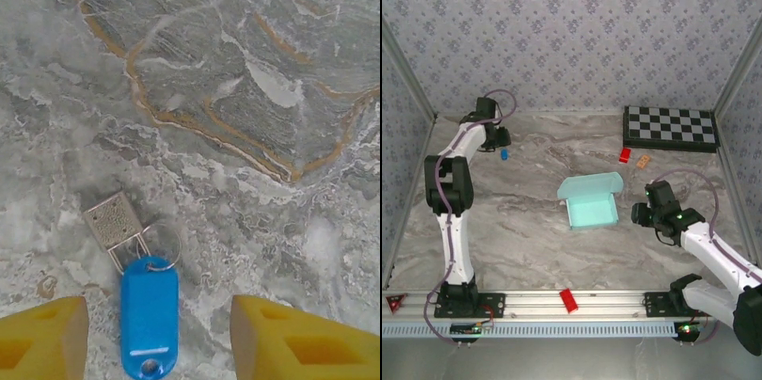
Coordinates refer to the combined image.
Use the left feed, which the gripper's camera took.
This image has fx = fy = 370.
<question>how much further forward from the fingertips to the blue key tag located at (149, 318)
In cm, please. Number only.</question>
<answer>3.3</answer>
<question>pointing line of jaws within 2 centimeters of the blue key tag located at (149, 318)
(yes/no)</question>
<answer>No</answer>
